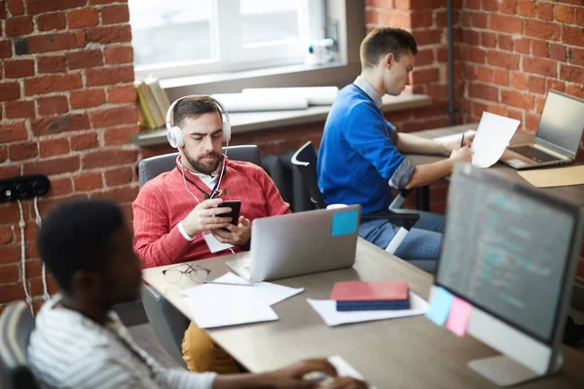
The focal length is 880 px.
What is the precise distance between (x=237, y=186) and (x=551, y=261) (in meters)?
1.50

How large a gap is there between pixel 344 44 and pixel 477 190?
2835mm

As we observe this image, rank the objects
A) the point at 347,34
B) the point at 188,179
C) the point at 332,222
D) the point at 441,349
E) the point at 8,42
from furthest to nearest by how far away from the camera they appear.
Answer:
1. the point at 347,34
2. the point at 8,42
3. the point at 188,179
4. the point at 332,222
5. the point at 441,349

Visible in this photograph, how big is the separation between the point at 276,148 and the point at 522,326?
2578 millimetres

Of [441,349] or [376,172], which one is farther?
[376,172]

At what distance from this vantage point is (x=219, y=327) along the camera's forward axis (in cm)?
227

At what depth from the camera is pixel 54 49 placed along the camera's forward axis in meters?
3.79

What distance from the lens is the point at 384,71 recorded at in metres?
3.65

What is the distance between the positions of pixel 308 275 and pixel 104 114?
1718 millimetres

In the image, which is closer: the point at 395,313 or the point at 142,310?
the point at 395,313

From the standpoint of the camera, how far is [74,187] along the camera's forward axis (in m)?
3.96

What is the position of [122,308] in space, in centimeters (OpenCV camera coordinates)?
(-79, 53, 411)

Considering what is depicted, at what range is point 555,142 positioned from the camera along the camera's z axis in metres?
3.65

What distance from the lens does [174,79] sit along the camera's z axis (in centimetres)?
448

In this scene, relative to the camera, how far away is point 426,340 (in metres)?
2.15

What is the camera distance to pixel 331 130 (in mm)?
3561

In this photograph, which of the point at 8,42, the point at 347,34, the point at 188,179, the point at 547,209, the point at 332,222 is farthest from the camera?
the point at 347,34

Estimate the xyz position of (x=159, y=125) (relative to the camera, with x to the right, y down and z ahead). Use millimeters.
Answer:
(-622, -321, 4137)

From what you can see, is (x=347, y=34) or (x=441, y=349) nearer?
(x=441, y=349)

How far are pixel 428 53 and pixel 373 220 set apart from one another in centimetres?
139

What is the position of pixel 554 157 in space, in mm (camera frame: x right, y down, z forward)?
(1067, -152, 3598)

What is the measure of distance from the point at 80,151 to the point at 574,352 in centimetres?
253

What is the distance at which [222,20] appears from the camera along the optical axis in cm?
449
